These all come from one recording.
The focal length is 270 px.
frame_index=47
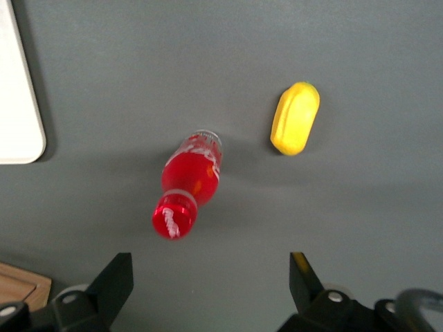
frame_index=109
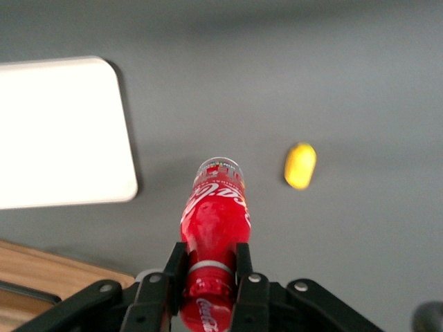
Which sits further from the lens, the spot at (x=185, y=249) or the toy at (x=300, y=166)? toy at (x=300, y=166)
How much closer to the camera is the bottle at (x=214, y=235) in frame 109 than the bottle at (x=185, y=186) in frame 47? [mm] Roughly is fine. 39
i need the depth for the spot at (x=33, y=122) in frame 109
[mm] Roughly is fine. 486
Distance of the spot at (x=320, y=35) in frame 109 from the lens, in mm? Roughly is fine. 443
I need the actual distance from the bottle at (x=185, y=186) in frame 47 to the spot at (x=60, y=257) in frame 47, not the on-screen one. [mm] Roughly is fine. 328
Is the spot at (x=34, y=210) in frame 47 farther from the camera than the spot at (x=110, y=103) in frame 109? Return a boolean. False
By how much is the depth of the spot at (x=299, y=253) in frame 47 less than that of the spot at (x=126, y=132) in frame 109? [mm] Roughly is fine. 360
